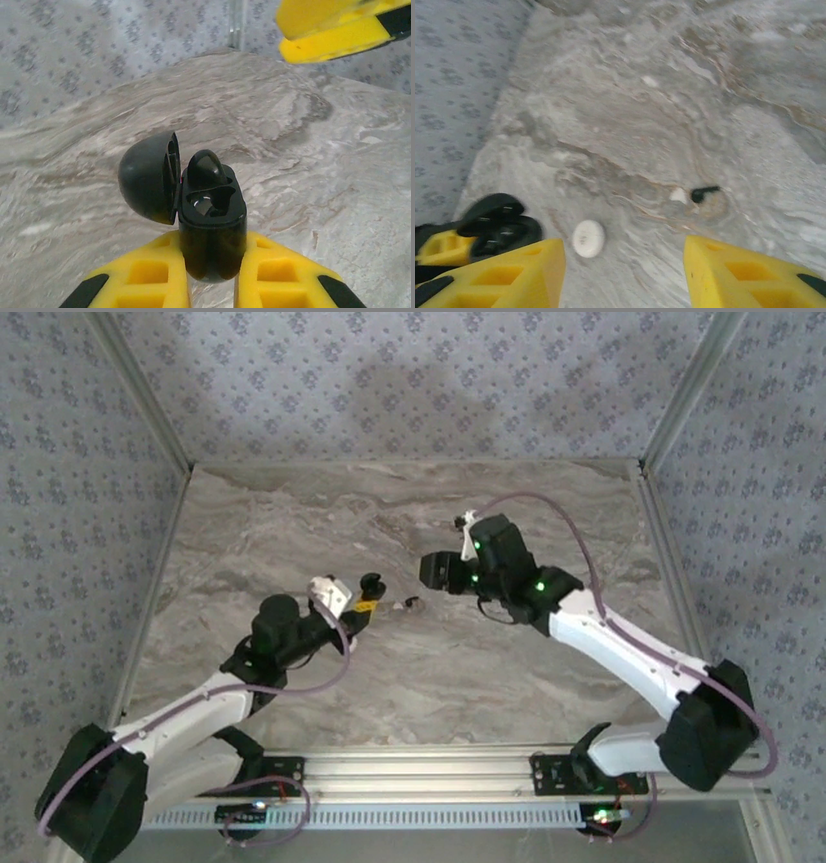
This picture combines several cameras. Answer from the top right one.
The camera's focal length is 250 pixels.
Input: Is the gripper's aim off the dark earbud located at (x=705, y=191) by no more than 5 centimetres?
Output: No
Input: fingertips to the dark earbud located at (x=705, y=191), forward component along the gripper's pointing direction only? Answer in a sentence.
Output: Only counting the approach direction, the dark earbud located at (x=705, y=191) is forward of the fingertip plane by 16.7 centimetres.
